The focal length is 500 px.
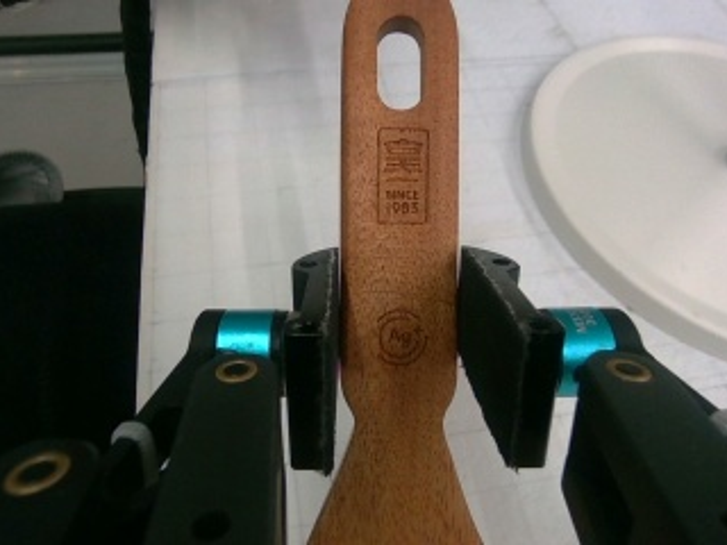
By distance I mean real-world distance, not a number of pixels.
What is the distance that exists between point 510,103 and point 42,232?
284 millimetres

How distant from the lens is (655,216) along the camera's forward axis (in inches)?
8.59

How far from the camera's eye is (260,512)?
46 millimetres

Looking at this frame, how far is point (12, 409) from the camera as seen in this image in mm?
237

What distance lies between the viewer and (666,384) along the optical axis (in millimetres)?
64

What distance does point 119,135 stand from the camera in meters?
1.09

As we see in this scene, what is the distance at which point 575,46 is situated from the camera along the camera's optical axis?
303mm

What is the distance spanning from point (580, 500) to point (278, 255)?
155mm

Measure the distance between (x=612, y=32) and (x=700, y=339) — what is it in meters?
0.22

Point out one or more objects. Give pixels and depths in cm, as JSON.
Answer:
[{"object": "wooden spatula", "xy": [398, 180], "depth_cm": 9.9}]

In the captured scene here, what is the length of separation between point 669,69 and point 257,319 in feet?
0.99

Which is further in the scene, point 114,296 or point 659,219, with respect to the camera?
point 114,296

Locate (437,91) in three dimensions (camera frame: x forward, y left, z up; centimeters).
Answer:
(10.1, -1.5, 3.7)

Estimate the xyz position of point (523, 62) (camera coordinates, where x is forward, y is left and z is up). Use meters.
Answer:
(0.290, -0.093, 0.123)

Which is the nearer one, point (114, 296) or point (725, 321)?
point (725, 321)

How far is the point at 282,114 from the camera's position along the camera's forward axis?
0.25 metres

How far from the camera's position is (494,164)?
0.24 meters

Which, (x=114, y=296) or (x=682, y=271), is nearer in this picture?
(x=682, y=271)
